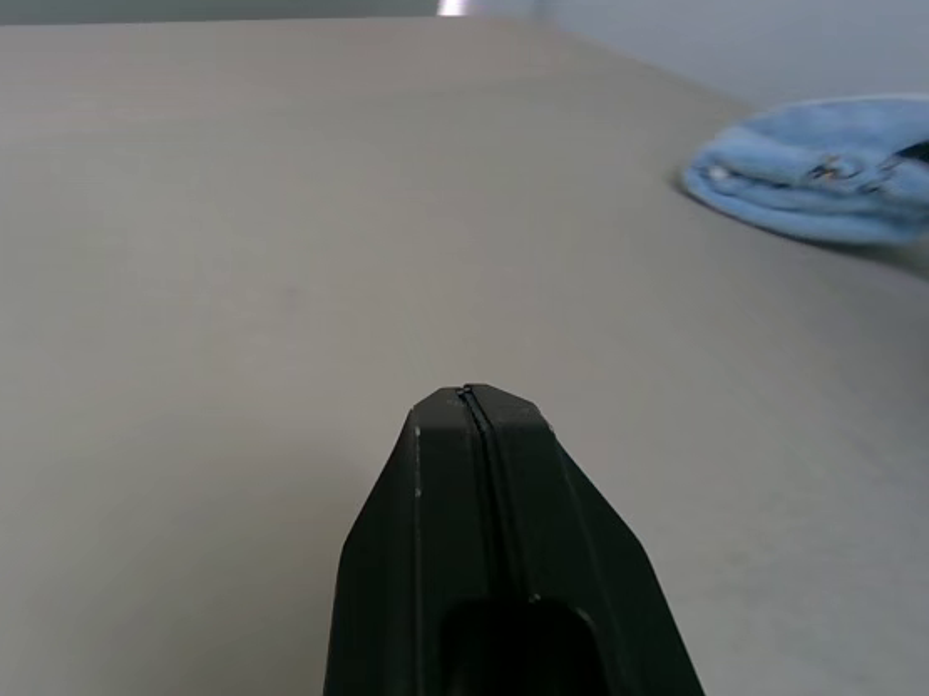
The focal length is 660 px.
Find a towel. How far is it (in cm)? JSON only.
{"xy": [826, 168], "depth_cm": 36.6}
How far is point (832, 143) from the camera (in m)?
0.38
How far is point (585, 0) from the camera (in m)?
0.85
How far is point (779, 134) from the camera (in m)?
0.40
